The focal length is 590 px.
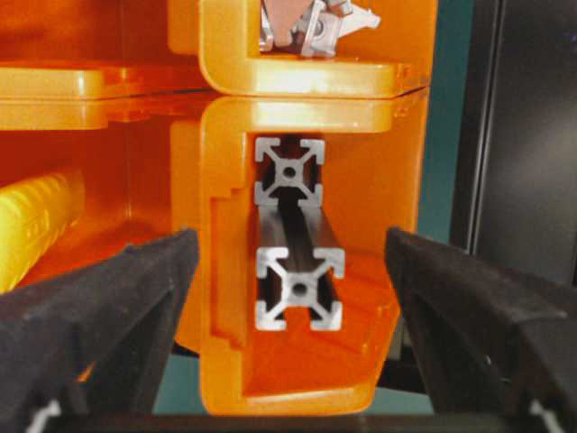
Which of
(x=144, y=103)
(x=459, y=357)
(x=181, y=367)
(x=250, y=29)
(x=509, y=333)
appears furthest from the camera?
(x=181, y=367)

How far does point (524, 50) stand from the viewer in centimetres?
28.7

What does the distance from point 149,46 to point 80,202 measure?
0.109m

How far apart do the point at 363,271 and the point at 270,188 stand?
0.493 ft

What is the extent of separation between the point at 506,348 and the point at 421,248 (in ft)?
0.148

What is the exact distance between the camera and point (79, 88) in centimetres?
19.5

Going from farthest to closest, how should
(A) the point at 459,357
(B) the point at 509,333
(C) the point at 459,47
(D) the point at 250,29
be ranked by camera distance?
(C) the point at 459,47 > (D) the point at 250,29 > (A) the point at 459,357 > (B) the point at 509,333

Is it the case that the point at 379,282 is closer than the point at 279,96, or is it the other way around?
the point at 279,96

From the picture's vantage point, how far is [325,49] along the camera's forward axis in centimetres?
22.2

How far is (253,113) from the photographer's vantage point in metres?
0.165

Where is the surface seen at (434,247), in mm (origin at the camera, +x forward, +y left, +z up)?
(129, -33, -5)

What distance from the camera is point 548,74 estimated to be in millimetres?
288

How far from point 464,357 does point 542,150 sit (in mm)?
210

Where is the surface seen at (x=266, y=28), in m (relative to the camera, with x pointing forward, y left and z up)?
(0.182, 0.006, 0.061)

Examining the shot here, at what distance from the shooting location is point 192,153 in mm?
189

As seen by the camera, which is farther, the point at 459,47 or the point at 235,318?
the point at 459,47

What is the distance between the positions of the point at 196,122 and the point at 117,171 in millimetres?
165

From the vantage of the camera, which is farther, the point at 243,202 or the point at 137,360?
the point at 243,202

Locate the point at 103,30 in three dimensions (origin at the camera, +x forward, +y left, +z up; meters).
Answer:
(0.316, 0.098, 0.105)

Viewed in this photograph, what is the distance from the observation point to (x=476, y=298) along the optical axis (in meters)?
0.097

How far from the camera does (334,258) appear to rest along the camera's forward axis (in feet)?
0.438

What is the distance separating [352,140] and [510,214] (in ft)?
0.303

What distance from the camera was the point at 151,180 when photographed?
0.350 meters
